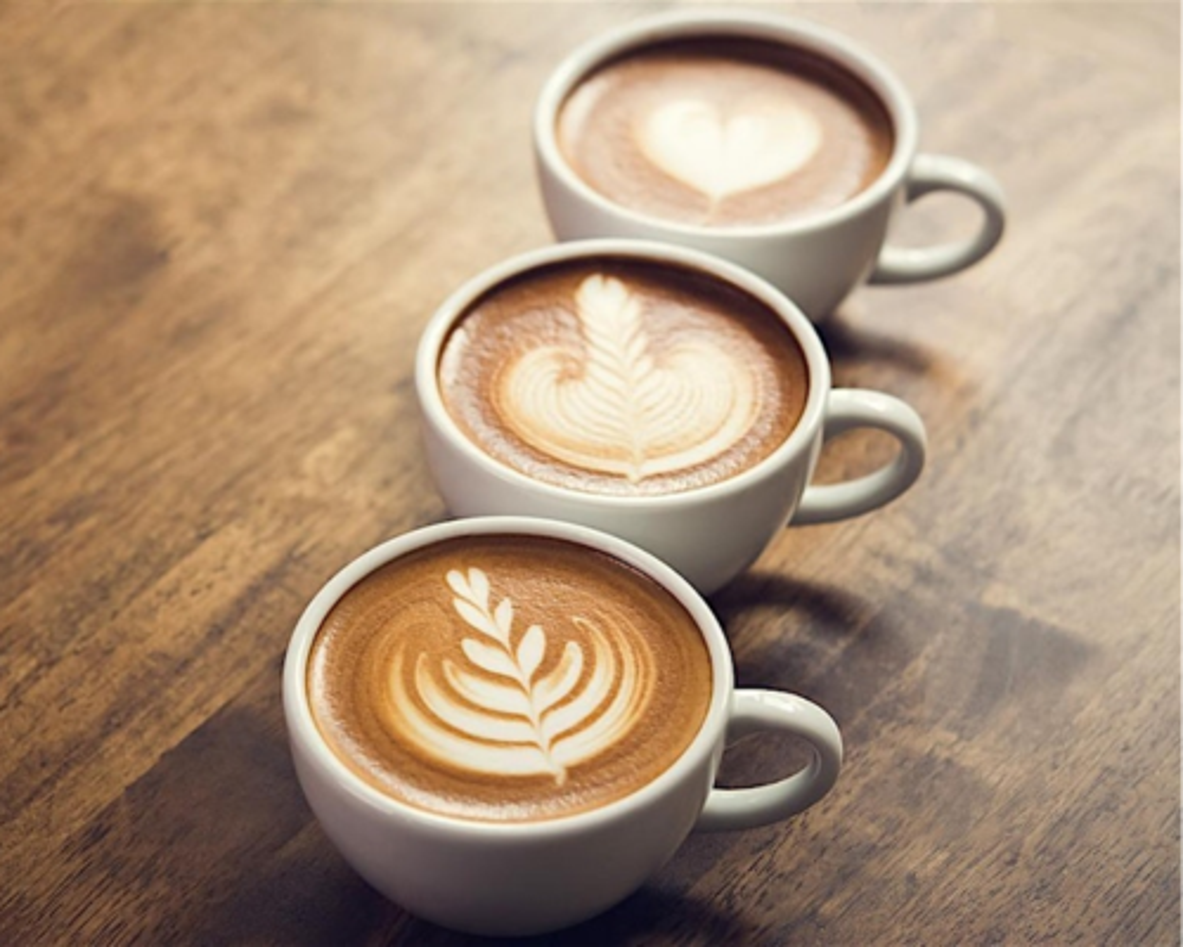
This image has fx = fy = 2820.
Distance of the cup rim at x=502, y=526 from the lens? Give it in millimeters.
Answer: Approximately 662 mm
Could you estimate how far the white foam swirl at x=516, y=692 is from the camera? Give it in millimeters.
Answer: Approximately 629 mm
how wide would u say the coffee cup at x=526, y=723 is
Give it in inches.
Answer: Approximately 3.6 in
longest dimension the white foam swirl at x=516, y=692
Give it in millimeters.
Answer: Approximately 57 mm
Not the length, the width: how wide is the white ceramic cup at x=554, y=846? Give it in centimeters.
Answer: Approximately 8.7 cm
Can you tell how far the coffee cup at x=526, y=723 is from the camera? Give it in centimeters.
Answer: Approximately 62.3 cm
